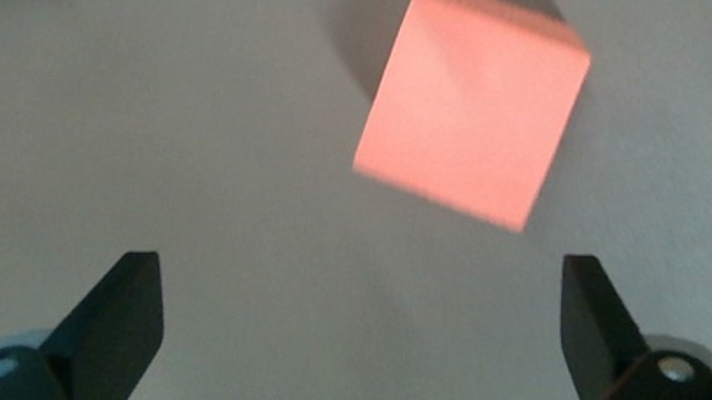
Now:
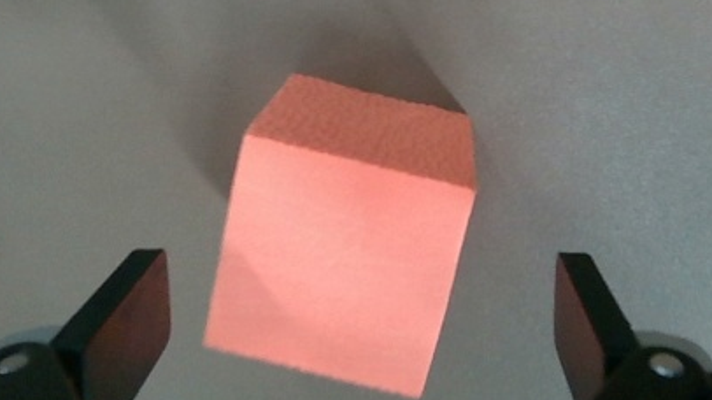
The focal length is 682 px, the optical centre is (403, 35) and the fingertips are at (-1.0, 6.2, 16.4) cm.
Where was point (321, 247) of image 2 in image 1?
[460, 92]
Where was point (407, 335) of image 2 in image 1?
[520, 173]
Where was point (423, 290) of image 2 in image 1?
[537, 135]
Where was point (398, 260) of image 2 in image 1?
[521, 108]
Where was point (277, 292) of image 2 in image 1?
[418, 126]
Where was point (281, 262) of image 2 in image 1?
[425, 101]
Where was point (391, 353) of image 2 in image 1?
[504, 187]
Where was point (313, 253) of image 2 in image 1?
[452, 97]
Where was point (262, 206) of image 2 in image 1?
[416, 55]
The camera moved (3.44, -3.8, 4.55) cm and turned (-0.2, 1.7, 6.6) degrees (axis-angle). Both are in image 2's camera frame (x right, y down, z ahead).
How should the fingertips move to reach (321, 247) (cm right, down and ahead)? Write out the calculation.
Match in image 1: (460, 92)
Lens distortion: small
Corrected for the turn = (460, 92) rotated by (0.2, -1.7, -6.6) degrees = (446, 84)
Parallax in y = 84 − 247 = -163 px
Pixels from centre = 84 − 35 = 49 px
Depth = (focal length × move down − pixels from centre × move ahead) / parallax = (682 × (-3.8) − 49 × 4.55) / (-163) = (-2591.6 − 222.95) / (-163) = -2814.55 / (-163) = 17.3 cm
Right of the camera = (x − centre x) × depth / focal length = (321 − 403) × 17.3 / 682 = -2.1 cm
Down from the camera = (y − centre y) × depth / focal length = (247 − 35) × 17.3 / 682 = 5.4 cm
From the fingertips = (right, down, depth) − fingertips = (-2.1, 5.4, 17.3) − (-1.0, 6.2, 16.4) = (-1.1, -0.8, 0.9) cm
Would closing now pinch that exact spot? maybe
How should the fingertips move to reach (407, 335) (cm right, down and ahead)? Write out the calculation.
Match in image 1: (520, 173)
Lens distortion: small
Corrected for the turn = (520, 173) rotated by (0.2, -1.7, -6.6) degrees = (514, 157)
Parallax in y = 157 − 335 = -178 px
Pixels from centre = 157 − 35 = 122 px
Depth = (focal length × move down − pixels from centre × move ahead) / parallax = (682 × (-3.8) − 122 × 4.55) / (-178) = (-2591.6 − 555.1) / (-178) = -3146.7 / (-178) = 17.7 cm
Right of the camera = (x − centre x) × depth / focal length = (407 − 403) × 17.7 / 682 = 0.1 cm
Down from the camera = (y − centre y) × depth / focal length = (335 − 35) × 17.7 / 682 = 7.8 cm
From the fingertips = (right, down, depth) − fingertips = (0.1, 7.8, 17.7) − (-1.0, 6.2, 16.4) = (1.1, 1.6, 1.3) cm
Would closing now pinch that exact spot? maybe
